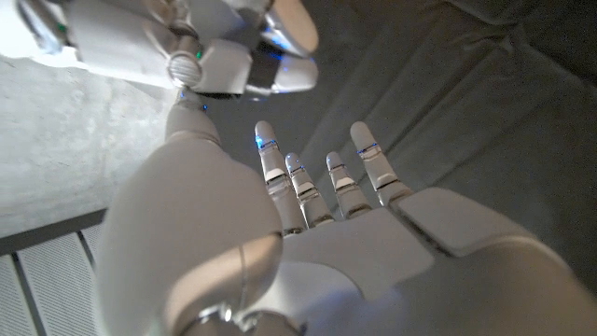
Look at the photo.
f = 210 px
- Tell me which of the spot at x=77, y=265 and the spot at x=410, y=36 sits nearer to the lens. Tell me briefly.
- The spot at x=410, y=36, by the look of it.
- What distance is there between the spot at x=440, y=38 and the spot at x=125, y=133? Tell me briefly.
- Close to 46.3 inches.
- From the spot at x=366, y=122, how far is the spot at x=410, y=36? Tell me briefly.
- Estimated: 6.7 inches.
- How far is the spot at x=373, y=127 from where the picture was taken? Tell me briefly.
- Maybe 18.7 inches.
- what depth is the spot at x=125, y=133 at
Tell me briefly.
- It's 37.0 inches away.
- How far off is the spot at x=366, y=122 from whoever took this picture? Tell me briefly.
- I'd estimate 19.0 inches.
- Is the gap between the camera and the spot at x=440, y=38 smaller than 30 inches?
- Yes.
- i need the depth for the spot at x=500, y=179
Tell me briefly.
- Depth: 14.5 inches.
